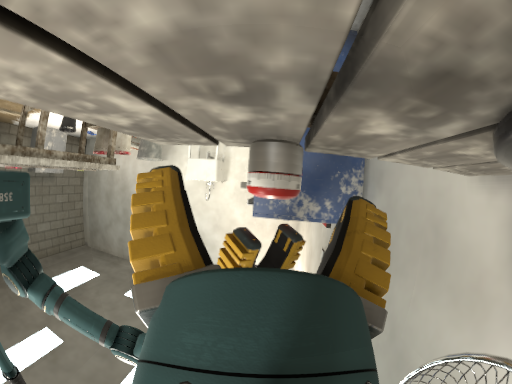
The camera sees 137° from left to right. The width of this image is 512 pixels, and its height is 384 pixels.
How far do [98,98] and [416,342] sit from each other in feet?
2.123

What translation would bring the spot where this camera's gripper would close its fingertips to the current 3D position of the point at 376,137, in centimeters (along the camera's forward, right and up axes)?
(3.6, 9.5, 5.4)

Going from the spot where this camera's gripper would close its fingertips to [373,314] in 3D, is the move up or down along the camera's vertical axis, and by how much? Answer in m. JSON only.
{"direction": "down", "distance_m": 0.029}

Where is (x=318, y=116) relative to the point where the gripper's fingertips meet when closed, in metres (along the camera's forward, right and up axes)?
(0.050, 0.048, 0.073)

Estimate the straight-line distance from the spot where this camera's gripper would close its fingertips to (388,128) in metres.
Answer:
0.104

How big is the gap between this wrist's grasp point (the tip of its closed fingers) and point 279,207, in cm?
76.0

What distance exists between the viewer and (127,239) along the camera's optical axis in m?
4.124

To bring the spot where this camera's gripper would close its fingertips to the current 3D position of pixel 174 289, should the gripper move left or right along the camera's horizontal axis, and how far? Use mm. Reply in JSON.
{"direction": "left", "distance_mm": 24}

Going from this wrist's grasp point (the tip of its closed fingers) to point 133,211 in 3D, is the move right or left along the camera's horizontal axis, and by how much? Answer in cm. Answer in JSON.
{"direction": "left", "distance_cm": 5.5}

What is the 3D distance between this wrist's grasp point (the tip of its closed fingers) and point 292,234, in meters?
0.133

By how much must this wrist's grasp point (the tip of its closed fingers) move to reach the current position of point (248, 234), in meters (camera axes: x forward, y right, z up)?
(0.090, -0.012, -0.033)

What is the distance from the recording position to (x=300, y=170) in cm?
22.9

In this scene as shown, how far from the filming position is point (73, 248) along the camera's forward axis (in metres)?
3.899

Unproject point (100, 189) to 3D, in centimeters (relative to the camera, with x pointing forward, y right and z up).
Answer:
(417.9, -371.3, 6.0)

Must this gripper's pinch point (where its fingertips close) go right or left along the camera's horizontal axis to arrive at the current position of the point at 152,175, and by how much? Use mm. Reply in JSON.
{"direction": "left", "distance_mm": 55}

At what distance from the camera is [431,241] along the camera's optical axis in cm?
35.6

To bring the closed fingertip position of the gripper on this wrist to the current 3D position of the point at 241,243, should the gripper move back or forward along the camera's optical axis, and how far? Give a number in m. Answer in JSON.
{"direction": "forward", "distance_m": 0.086}

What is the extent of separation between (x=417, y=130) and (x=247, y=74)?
0.392ft

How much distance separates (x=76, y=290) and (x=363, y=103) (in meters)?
4.163

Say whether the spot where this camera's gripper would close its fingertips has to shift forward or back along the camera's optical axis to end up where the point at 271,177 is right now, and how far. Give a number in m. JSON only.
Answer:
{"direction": "forward", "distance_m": 0.096}
